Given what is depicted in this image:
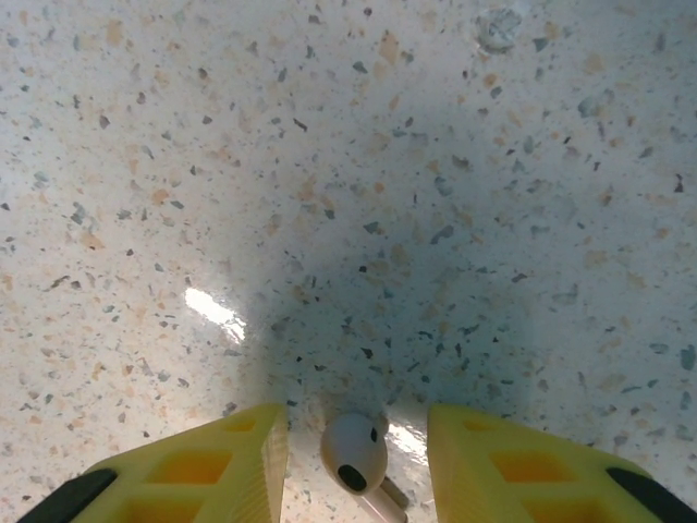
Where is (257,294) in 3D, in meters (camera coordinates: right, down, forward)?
(-0.020, 0.006, 0.090)

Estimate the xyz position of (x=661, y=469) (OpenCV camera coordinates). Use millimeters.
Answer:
(66, 43, 89)

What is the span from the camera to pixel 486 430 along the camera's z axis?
2.98 inches

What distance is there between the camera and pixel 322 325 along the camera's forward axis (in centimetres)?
9.0

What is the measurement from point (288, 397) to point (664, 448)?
0.080 meters

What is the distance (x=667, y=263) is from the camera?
0.080 metres

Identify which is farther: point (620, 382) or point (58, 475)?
point (58, 475)

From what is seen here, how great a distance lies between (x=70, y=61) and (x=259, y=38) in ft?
0.128

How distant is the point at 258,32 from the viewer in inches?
3.09

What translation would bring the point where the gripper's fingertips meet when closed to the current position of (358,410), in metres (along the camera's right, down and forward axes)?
(0.001, -0.003, 0.001)

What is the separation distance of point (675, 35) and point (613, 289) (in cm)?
4.5

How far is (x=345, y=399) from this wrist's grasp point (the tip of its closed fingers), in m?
0.006

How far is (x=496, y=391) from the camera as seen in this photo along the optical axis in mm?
89

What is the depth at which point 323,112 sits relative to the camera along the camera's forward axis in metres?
0.080

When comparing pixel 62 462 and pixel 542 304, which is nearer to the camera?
pixel 542 304

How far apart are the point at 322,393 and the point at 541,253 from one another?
5.4cm

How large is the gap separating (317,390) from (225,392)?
21 mm

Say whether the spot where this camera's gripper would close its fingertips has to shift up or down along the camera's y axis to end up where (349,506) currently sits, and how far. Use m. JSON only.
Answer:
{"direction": "down", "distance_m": 0.022}

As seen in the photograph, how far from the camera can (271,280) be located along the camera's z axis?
8.9cm

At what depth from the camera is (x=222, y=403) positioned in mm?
97

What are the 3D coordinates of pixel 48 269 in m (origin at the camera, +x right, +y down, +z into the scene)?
(-0.068, 0.001, 0.095)

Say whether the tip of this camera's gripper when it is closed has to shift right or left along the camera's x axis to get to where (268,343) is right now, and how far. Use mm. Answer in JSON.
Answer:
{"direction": "left", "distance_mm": 19}

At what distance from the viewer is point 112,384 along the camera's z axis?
10.0 cm

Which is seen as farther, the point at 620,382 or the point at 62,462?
the point at 62,462
